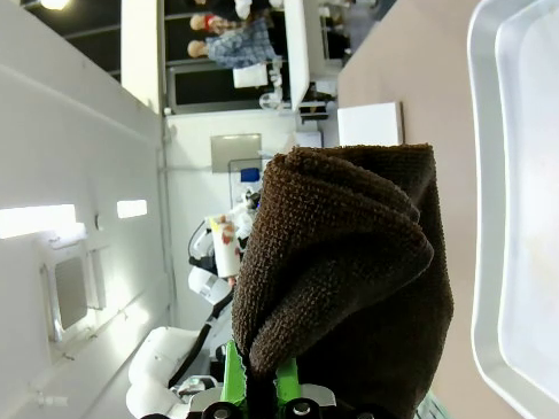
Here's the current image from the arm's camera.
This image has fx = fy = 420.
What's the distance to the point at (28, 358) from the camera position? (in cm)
220.3 centimetres
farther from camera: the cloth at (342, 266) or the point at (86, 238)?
The point at (86, 238)
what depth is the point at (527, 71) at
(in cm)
31.0 centimetres
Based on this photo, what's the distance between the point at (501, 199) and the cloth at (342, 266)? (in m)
0.314 metres
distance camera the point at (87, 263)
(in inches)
126.8 inches
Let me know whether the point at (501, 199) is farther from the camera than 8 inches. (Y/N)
Y
